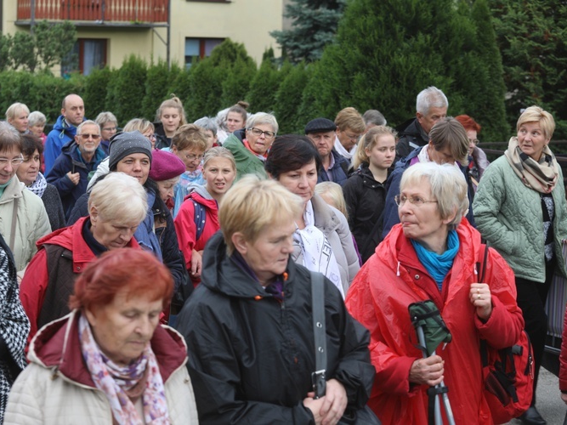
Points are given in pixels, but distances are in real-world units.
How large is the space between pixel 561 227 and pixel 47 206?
391 cm

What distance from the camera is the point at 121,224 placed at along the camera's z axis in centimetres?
477

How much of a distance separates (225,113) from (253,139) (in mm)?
3968

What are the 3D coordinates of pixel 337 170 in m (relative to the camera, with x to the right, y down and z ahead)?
(0.53, -0.41, 9.15)

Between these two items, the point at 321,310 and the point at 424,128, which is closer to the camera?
the point at 321,310

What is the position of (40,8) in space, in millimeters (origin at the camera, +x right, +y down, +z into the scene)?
(-8987, -7526, 34980)

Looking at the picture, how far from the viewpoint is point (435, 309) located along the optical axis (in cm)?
447

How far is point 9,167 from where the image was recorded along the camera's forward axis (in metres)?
5.96

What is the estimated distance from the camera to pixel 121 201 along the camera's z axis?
475cm

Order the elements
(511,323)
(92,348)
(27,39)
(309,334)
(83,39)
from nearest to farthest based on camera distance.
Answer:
(92,348), (309,334), (511,323), (27,39), (83,39)

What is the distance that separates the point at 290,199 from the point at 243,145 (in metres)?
4.68

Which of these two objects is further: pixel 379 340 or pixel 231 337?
pixel 379 340

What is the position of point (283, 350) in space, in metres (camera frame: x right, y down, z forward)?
(0.00, 0.54, 3.73)

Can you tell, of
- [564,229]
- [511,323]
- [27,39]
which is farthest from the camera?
[27,39]

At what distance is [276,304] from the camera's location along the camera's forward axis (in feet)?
12.4

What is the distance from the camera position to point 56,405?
3190 mm

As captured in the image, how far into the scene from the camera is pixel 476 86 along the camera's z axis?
13178mm

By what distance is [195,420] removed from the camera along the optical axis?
11.6 feet

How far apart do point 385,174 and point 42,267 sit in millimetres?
4079

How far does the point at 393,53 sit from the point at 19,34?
2010 cm

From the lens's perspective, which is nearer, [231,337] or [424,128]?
[231,337]

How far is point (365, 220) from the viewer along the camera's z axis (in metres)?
7.92

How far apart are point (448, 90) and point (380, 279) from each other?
27.3 feet
